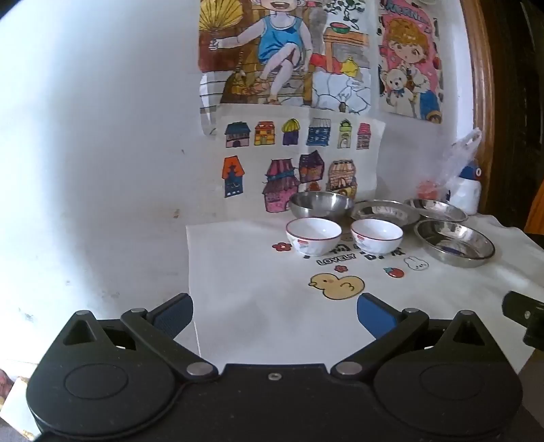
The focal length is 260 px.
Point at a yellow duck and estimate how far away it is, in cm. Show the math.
Position in the image: (346, 287)
Edge pixels: (308, 284), (363, 290)
Span in the image = √((363 − 308)² + (290 − 284)²) = 55 px
Actual span ≈ 7.2 cm
Depth = focal length × actual span / span in the image = 260 × 7.2 / 55 = 34.0 cm
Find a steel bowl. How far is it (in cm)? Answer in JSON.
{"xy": [456, 244], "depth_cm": 40.7}
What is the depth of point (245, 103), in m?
0.443
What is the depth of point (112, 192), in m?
0.433
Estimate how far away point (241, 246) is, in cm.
42.6
